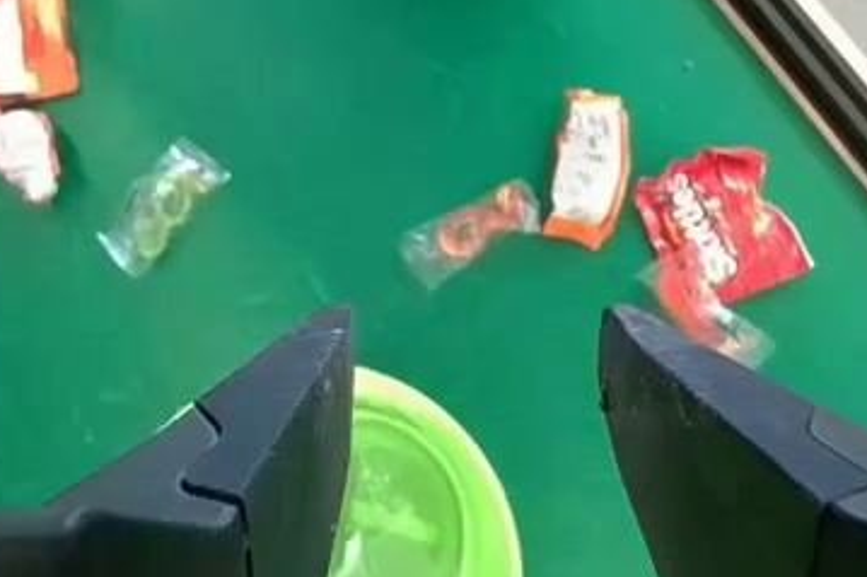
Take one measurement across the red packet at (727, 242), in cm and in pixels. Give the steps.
True size ~ 7.4 cm
Endpoints: (690, 159), (751, 294)
Apparent size = sqrt((751 - 690)**2 + (294 - 159)**2) = 148 px
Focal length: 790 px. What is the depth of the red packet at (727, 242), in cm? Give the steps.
Distance from the camera = focal length * true size / apparent size = 790 * 7.4 / 148 = 39.5 cm
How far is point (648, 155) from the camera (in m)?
0.419
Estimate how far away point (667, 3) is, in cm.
44.1
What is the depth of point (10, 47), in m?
0.435
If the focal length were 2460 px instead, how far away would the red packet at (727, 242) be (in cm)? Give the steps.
Distance from the camera = focal length * true size / apparent size = 2460 * 7.4 / 148 = 123.0 cm
